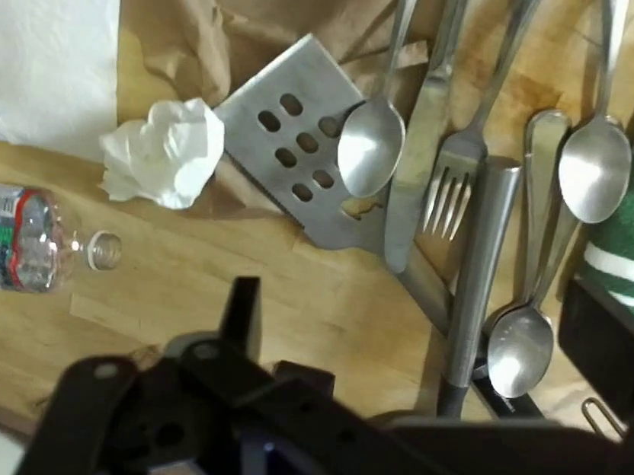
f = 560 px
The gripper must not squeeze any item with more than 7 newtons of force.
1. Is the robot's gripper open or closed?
It appears open
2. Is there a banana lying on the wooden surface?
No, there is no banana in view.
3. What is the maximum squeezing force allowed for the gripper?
The maximum squeezing force allowed is 7 newtons.
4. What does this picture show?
A wooden surface seen past a dark gripper, with metal cutlery, a slotted spatula, a crumpled white tissue, a clear plastic bottle and brown paper on it.
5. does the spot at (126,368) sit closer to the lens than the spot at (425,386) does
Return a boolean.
true
